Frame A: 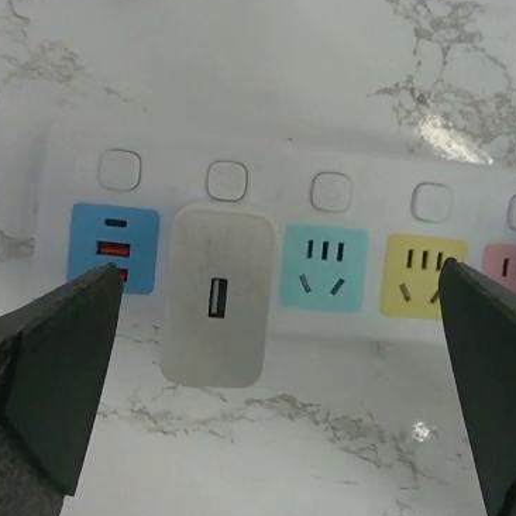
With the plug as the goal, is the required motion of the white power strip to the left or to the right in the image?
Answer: left
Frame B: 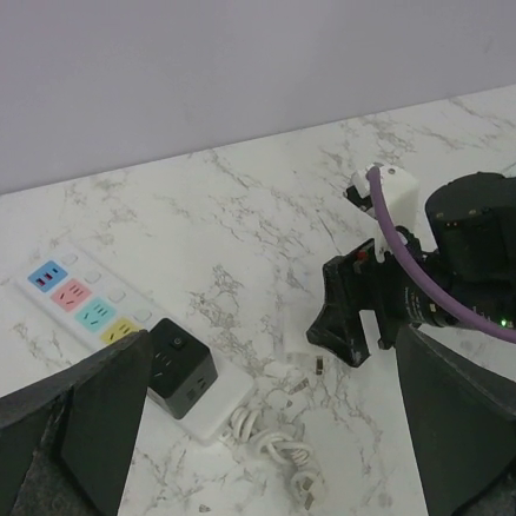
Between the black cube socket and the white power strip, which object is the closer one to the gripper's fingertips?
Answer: the black cube socket
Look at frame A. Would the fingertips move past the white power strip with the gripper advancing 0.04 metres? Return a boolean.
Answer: false
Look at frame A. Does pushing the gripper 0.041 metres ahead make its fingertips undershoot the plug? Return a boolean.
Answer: false
